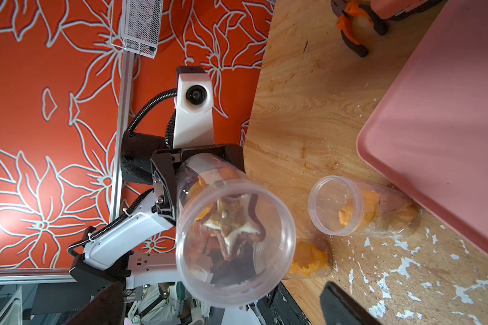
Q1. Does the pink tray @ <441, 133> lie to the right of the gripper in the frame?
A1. Yes

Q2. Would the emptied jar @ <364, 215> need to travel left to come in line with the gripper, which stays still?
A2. Yes

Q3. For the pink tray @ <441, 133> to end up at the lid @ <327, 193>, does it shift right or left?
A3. Left

